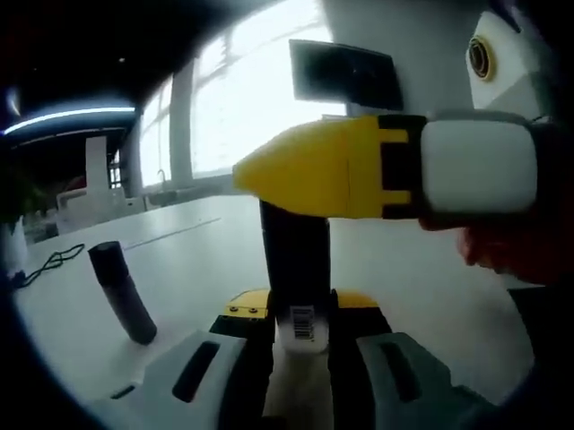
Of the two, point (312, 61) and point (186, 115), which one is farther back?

point (186, 115)

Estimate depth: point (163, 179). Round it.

2.4 m

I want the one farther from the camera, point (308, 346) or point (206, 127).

point (206, 127)

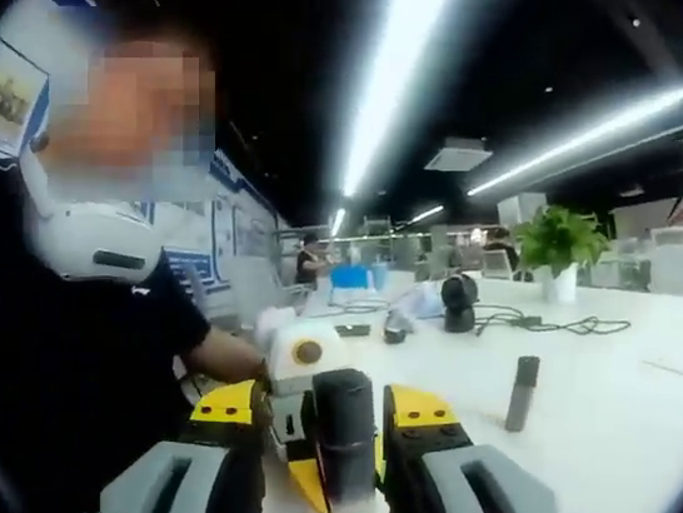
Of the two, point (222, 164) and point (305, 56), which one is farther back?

point (222, 164)

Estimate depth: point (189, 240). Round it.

2.1 m

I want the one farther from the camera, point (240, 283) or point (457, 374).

point (240, 283)

